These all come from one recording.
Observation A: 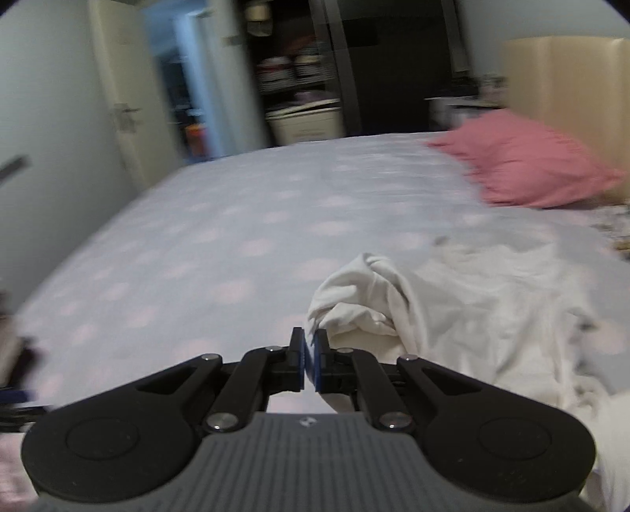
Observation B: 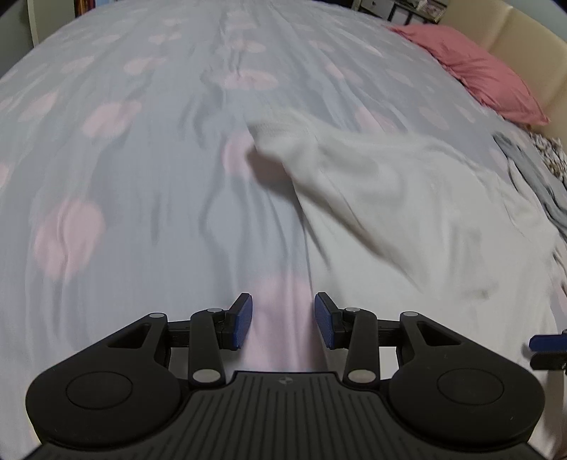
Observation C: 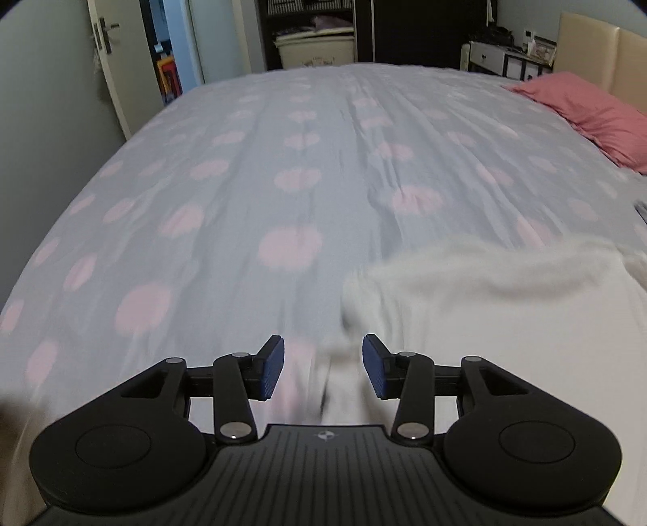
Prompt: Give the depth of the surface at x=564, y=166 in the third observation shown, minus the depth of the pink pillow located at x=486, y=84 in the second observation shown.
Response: -0.4 ft

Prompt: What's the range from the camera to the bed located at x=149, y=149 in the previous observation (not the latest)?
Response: 0.7 ft

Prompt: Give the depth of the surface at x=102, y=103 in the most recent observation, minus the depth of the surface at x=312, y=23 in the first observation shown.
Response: -2.5 ft

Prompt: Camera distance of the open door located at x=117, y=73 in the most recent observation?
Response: 3.9 ft

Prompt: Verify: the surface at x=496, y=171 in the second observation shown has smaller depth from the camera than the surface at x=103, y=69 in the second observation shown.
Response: no

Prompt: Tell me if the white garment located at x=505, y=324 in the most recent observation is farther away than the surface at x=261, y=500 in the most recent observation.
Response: yes

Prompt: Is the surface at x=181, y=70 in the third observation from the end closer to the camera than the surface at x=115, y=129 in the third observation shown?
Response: no

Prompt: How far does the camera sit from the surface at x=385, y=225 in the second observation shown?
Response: 0.7 ft

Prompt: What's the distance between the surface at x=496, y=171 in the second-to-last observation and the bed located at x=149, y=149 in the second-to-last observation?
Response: 1.8 ft

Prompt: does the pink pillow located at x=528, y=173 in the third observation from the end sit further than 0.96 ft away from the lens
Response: yes

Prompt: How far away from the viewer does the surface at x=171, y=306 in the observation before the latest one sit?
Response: 0.5 ft

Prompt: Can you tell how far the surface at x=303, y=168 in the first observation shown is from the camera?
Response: 3.6 ft

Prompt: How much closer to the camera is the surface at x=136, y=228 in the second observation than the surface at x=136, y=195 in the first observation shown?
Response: 6.5 ft

